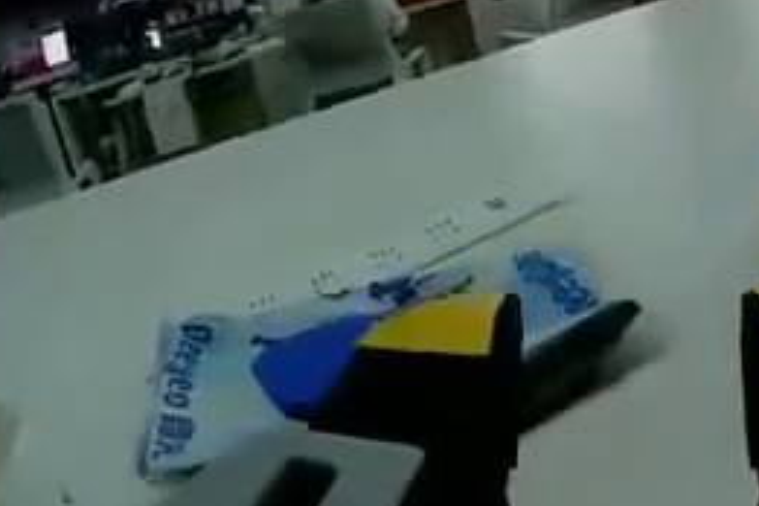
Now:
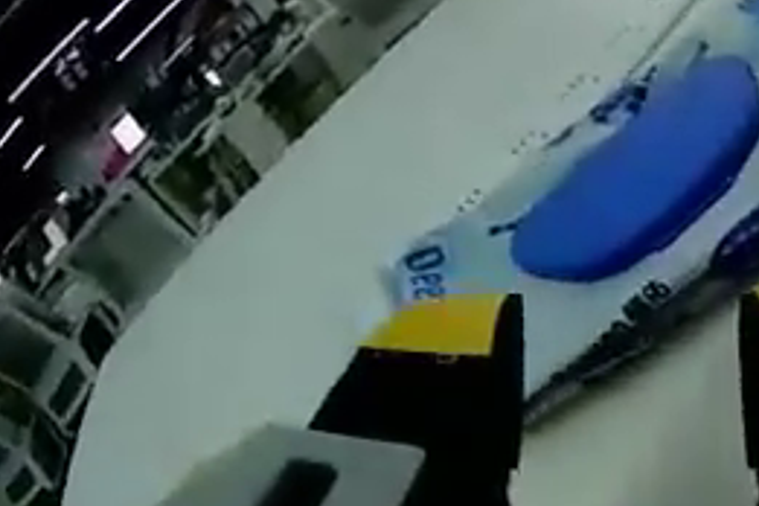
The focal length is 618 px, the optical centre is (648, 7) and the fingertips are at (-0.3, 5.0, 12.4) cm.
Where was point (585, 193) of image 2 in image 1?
[329, 346]
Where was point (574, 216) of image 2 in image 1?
[312, 362]
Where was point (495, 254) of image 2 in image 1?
[245, 361]
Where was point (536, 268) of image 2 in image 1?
[272, 393]
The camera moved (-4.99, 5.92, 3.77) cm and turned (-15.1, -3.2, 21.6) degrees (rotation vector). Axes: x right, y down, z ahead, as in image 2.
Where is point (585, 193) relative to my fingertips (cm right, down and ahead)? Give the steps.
Match in image 1: (329, 346)
Lens distortion: too large to triangulate
Depth ~ 21.2 cm
Right of the camera ~ -2.2 cm
Down from the camera ~ 6.6 cm
Offset = (right, down, depth) - fingertips = (-2.2, 6.6, 21.2) - (-0.3, 5.0, 12.4) = (-1.9, 1.6, 8.8) cm
Between the fingers? no
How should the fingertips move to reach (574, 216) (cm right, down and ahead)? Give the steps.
Match in image 1: (312, 362)
Lens distortion: too large to triangulate
Depth ~ 20.2 cm
Right of the camera ~ -2.5 cm
Down from the camera ~ 7.1 cm
Offset = (right, down, depth) - fingertips = (-2.5, 7.1, 20.2) - (-0.3, 5.0, 12.4) = (-2.2, 2.1, 7.8) cm
Between the fingers? no
